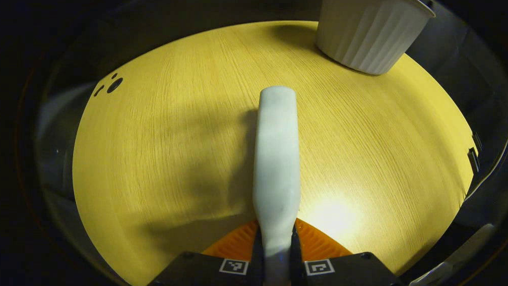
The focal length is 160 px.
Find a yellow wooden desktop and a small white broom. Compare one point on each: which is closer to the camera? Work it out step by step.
Yellow wooden desktop: pixel (165, 139), depth: about 15.7 cm
Small white broom: pixel (276, 154), depth: about 11.4 cm
Depths: 11.4 < 15.7
Closer: small white broom
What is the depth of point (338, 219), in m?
0.144
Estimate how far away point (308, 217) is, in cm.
14.4
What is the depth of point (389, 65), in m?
0.209
